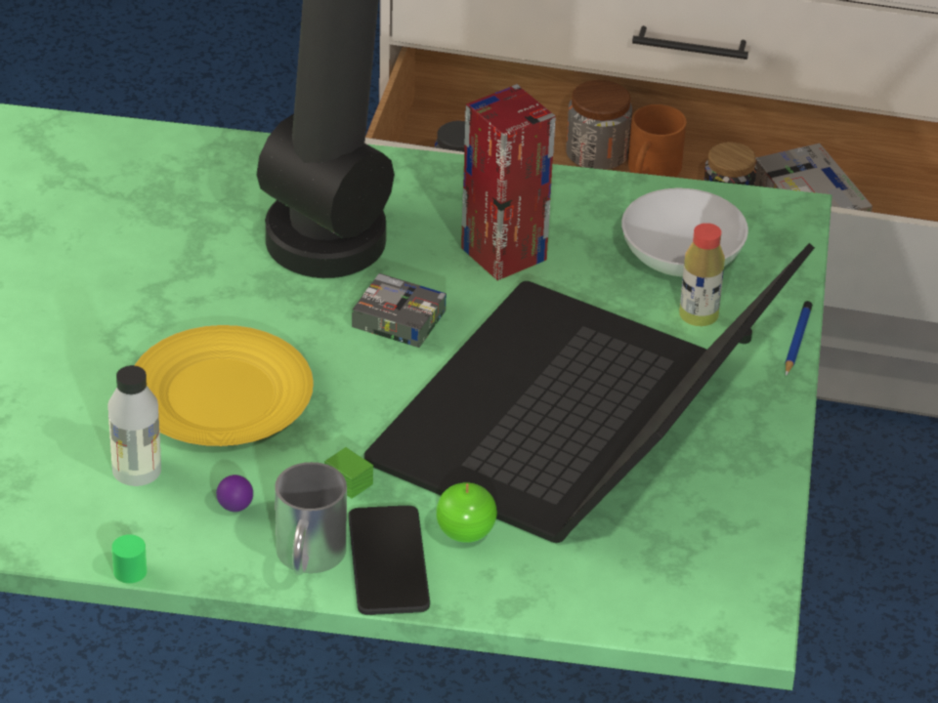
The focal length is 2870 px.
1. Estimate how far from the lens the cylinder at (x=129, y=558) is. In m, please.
2.80 m
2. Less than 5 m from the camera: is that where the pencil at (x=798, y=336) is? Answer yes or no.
Yes
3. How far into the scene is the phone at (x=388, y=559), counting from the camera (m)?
2.84 m
